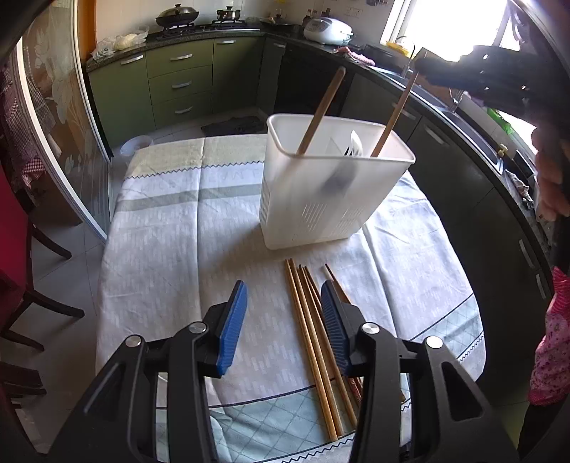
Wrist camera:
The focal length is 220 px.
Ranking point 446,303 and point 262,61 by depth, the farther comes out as point 262,61.
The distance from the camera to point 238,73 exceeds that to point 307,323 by 1.10 meters.
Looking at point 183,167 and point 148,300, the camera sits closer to point 148,300.
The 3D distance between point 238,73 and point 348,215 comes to 1.68 meters.
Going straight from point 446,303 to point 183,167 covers 0.51 meters.
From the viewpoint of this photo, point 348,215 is 0.25 meters away.
